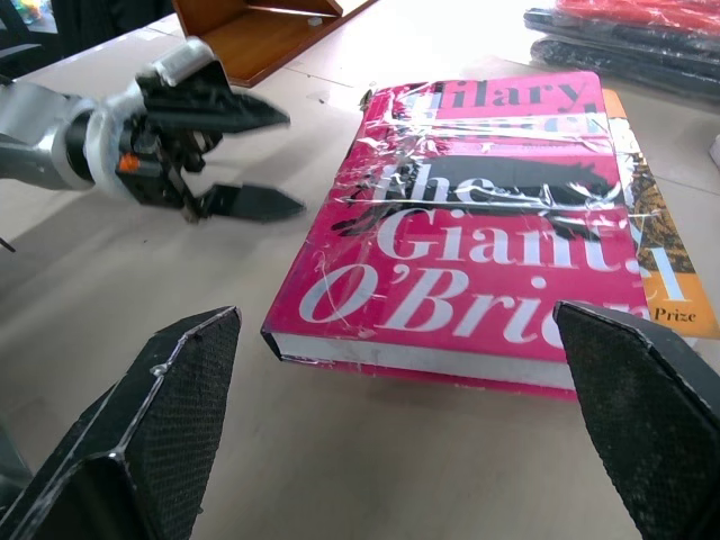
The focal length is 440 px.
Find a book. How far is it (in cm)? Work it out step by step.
Position in the image: (474, 213)
Opposite edges: (323, 205), (632, 241)
Size in pixels = sqrt((632 - 323)^2 + (241 - 205)^2) = 311 px
Actual size ≈ 14.3 cm
Depth = focal length * actual size / size in pixels = 440 * 14.3 / 311 = 20.2 cm
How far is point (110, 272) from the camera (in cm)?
29.6
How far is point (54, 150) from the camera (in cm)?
26.8
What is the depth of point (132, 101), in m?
0.270
